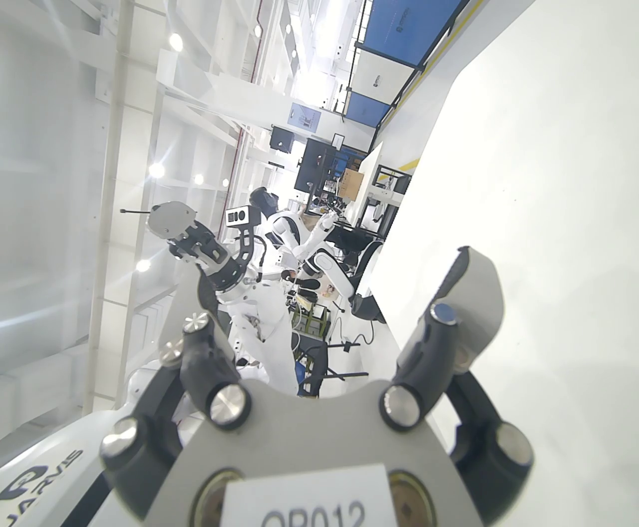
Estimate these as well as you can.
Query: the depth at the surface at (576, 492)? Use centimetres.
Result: ~13.8 centimetres
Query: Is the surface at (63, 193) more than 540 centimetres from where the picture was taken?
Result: no
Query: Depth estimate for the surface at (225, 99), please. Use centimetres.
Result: ~428.0 centimetres
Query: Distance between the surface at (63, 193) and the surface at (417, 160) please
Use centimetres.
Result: ~489.2 centimetres
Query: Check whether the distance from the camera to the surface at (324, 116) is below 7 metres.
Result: yes
